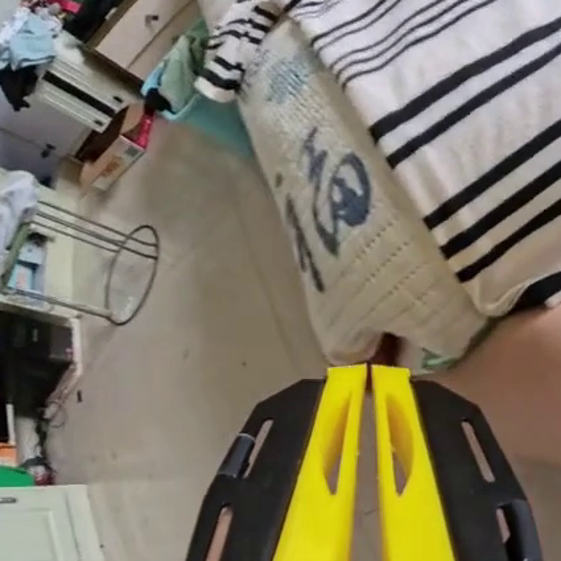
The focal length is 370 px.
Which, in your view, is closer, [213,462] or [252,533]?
[252,533]

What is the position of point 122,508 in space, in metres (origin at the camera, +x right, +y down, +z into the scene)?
(-0.637, 0.789, 1.164)

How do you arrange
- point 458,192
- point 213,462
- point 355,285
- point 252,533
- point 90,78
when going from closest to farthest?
point 252,533
point 458,192
point 355,285
point 213,462
point 90,78

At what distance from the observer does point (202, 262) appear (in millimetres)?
1190

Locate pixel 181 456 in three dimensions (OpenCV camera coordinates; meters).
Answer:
(-0.315, 0.497, 1.015)

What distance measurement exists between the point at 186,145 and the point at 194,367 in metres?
0.929

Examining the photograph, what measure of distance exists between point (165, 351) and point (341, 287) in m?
1.054

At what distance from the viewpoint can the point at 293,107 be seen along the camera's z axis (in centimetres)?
31.1

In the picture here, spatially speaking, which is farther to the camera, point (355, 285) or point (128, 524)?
point (128, 524)

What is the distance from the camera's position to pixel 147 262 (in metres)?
1.429

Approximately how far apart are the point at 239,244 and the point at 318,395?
1008 millimetres

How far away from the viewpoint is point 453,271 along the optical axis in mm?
185

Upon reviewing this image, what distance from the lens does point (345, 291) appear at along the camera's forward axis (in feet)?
0.804

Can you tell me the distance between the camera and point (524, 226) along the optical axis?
16.3cm

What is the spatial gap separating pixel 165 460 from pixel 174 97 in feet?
3.513

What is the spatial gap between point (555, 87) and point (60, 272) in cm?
223.0

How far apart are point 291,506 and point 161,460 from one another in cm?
118.5

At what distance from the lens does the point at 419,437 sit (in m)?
0.080

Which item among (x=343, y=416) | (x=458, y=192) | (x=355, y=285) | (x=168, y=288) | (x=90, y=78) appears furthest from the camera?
(x=90, y=78)

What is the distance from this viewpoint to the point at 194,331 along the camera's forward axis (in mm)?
1116

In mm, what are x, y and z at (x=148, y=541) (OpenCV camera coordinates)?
(-502, 833, 1030)

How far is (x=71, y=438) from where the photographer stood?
60.94 inches

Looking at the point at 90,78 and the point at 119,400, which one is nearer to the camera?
the point at 119,400
